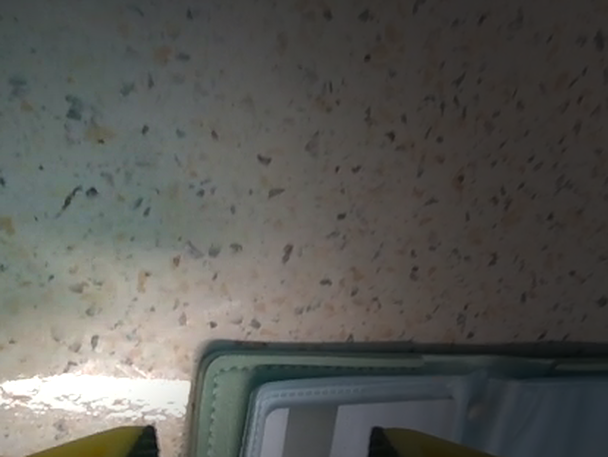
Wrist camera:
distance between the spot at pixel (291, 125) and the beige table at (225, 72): 18 millimetres
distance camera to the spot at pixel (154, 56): 109 millimetres
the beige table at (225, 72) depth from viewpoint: 115 millimetres
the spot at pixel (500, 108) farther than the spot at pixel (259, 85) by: 26 millimetres
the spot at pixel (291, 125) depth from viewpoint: 123 millimetres
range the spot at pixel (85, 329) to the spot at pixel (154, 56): 57 millimetres
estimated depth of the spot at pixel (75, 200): 108 millimetres
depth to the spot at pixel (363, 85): 128 millimetres
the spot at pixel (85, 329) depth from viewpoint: 115 millimetres
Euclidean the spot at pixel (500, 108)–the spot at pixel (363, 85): 38 millimetres
